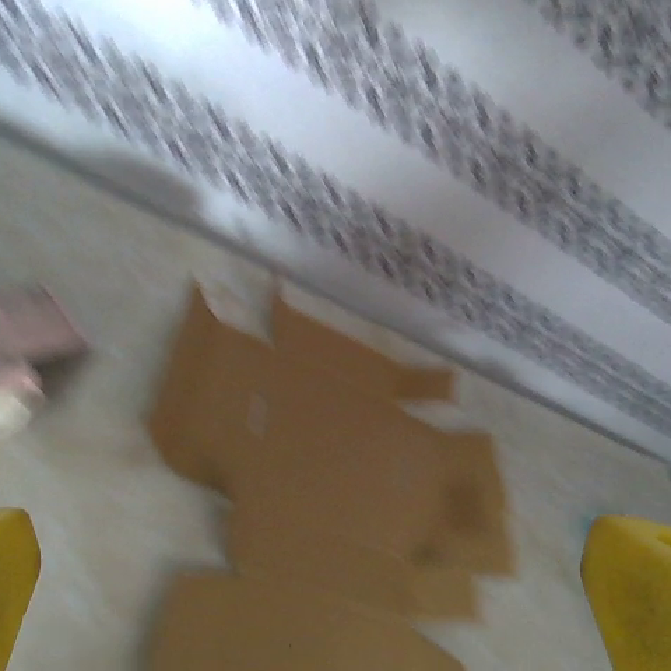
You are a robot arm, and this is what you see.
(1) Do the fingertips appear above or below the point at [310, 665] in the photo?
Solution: above
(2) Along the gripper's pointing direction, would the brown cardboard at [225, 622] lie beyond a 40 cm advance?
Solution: no
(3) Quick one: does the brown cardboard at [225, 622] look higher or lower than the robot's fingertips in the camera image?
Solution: lower
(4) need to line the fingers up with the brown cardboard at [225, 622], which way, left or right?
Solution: left
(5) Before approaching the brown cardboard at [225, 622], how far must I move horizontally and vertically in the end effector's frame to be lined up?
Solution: 5.0 cm to the left and 22.4 cm down
